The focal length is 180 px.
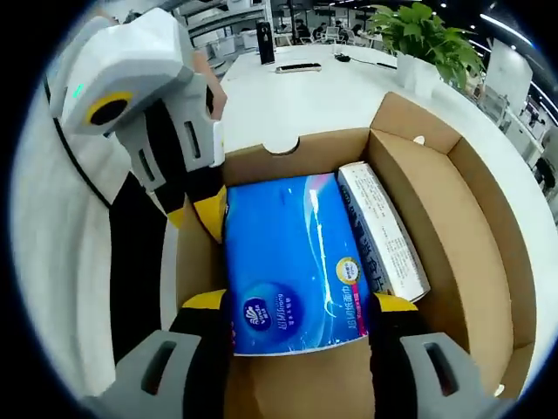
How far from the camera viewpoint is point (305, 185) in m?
0.144

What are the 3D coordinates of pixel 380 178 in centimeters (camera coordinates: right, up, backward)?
(6.9, 2.7, -13.1)

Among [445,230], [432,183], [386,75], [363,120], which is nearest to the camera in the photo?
[445,230]

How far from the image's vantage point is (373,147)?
0.433 feet

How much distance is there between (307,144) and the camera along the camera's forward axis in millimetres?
133

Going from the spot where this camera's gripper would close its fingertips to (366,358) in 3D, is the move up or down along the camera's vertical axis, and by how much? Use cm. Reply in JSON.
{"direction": "down", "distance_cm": 7.1}

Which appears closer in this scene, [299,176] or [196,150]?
[196,150]

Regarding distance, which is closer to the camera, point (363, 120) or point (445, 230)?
point (445, 230)

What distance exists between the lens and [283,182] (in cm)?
14.7

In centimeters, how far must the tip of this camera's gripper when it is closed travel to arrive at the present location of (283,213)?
5.8

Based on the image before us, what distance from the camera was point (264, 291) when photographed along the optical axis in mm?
103

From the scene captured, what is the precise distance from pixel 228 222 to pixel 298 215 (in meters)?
0.053

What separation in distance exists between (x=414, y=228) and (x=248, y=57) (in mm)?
1200

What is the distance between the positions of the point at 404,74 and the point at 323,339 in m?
0.656

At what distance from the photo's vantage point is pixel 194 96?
83 millimetres

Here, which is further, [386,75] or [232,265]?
[386,75]

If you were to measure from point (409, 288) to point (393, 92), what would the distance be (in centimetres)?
14.2

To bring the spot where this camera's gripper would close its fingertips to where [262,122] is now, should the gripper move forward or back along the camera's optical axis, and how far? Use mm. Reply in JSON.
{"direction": "forward", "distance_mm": 175}

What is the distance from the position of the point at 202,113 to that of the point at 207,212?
0.068m

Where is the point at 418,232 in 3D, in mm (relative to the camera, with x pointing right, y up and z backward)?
(79, -12, -97)

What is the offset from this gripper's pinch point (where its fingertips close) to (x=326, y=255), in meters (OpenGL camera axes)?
(0.010, 0.029, 0.015)

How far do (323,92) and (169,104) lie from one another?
0.383m

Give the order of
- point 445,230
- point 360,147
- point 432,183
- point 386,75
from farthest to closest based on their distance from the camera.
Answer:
1. point 386,75
2. point 360,147
3. point 432,183
4. point 445,230

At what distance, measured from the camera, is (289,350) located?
0.085 m

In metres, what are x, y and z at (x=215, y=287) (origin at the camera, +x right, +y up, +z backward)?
(-0.059, -0.057, -0.126)

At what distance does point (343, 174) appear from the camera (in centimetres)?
13.9

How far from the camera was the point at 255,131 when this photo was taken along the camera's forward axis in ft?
0.950
